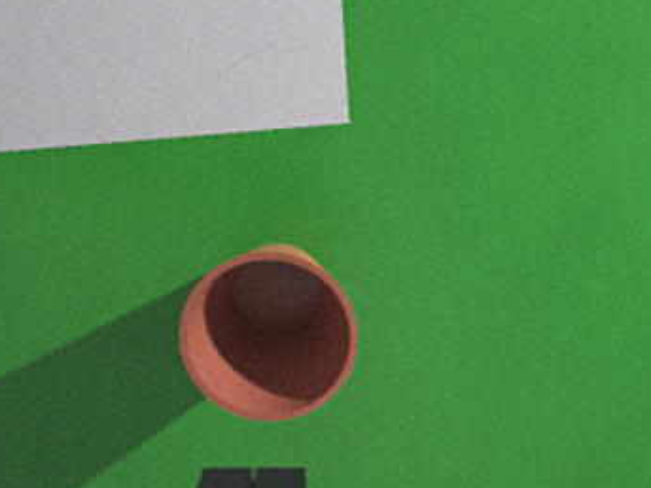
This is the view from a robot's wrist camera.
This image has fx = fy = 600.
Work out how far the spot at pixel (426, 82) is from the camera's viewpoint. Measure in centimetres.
Its depth is about 29.2 centimetres.
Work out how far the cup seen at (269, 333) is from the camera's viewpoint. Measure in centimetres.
Its depth is about 30.6 centimetres.
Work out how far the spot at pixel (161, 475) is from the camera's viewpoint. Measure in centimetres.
Its depth is about 32.5 centimetres.
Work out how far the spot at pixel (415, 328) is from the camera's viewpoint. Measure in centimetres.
Its depth is about 31.4 centimetres.
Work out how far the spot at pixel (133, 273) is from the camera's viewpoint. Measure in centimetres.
Its depth is about 30.4 centimetres.
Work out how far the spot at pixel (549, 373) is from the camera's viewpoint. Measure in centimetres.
Its depth is about 32.1 centimetres.
